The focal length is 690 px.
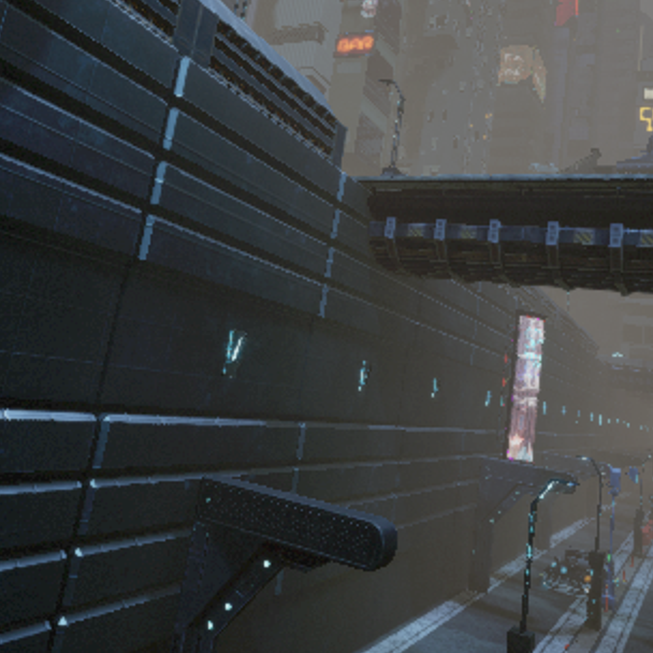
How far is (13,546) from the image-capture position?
377 inches

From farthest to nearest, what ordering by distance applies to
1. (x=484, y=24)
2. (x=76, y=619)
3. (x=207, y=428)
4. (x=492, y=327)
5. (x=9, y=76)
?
(x=484, y=24) → (x=492, y=327) → (x=207, y=428) → (x=76, y=619) → (x=9, y=76)

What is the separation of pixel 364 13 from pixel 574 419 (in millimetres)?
34856

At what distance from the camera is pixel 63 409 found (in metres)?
10.5

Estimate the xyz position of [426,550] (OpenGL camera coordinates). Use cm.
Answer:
(335, -729, -2438)

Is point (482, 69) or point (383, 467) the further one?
point (482, 69)

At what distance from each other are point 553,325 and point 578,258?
2777 cm

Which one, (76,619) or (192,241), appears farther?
(192,241)

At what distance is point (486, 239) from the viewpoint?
16152mm

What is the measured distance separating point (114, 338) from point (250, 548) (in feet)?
13.9

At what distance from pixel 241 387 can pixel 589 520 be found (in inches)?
1788

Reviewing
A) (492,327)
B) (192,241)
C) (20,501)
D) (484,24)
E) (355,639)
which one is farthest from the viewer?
(484,24)

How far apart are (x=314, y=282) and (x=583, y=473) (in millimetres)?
27621

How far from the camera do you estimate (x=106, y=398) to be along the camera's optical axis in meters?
10.9

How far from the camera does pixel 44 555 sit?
33.3 feet

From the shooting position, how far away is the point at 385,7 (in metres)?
54.9

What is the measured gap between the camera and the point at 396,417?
21.1m

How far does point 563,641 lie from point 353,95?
40.3m

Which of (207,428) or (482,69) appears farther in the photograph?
(482,69)

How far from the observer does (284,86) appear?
14601 millimetres

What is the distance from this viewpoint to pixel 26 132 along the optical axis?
875 cm

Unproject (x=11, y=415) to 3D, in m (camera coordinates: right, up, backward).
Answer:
(-4.10, -1.10, -9.28)

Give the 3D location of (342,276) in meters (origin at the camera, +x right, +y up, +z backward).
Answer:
(0.40, 1.32, -16.79)
